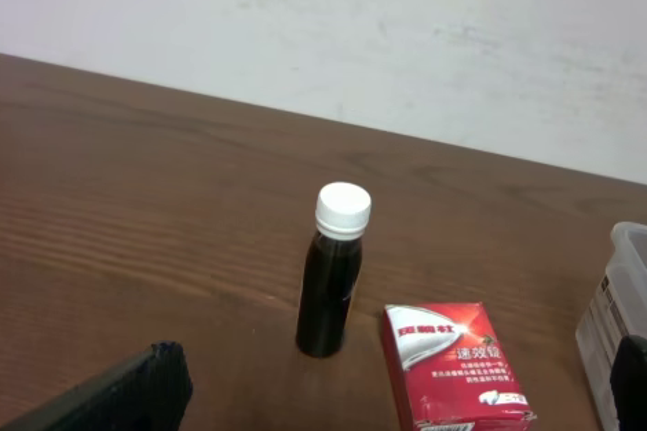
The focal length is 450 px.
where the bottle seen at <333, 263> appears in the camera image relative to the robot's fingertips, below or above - Above.
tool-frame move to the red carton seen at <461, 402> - 4.0 cm right, 13.3 cm down, 10.0 cm forward.
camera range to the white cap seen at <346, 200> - 23.9 cm.
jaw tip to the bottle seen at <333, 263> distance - 15.8 cm.
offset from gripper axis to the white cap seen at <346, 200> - 2.3 cm left, 3.1 cm down.
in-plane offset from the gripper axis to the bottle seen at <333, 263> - 3.1 cm left, 6.8 cm down.
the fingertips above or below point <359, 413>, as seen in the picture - Above.
